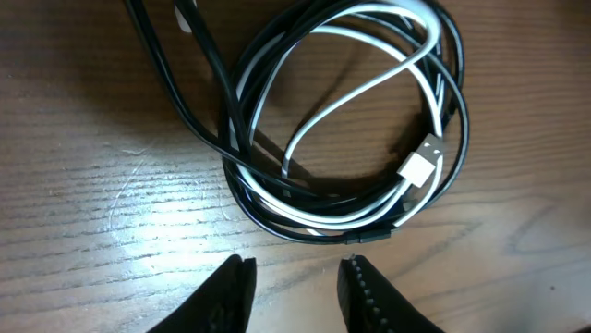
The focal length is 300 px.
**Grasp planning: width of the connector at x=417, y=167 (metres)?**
0.014 m, roughly.

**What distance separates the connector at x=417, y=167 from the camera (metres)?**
I'd say 0.154 m.

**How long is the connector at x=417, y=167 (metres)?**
close to 0.028 m

